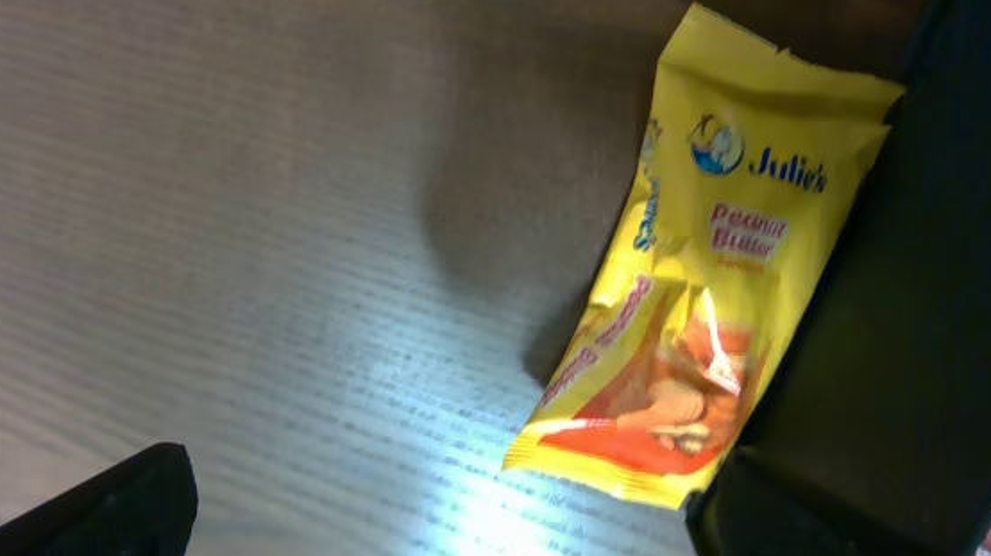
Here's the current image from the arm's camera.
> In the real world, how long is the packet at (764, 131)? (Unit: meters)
around 0.120 meters
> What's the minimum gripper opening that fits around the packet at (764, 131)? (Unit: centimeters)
Approximately 4.9 centimeters.
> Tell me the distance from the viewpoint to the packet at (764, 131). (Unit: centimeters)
I'd say 13.4 centimeters.
